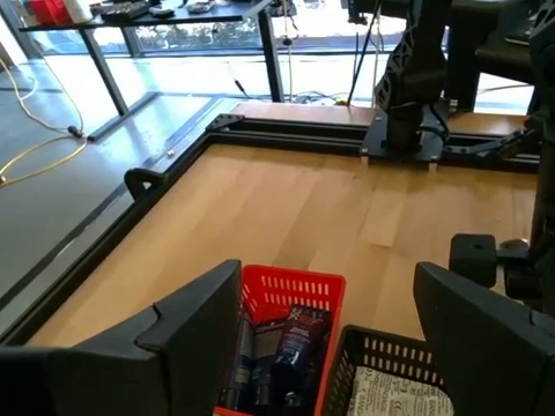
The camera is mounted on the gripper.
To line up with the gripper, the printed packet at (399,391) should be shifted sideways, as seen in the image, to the left.
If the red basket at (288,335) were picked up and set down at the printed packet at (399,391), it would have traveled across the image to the right.
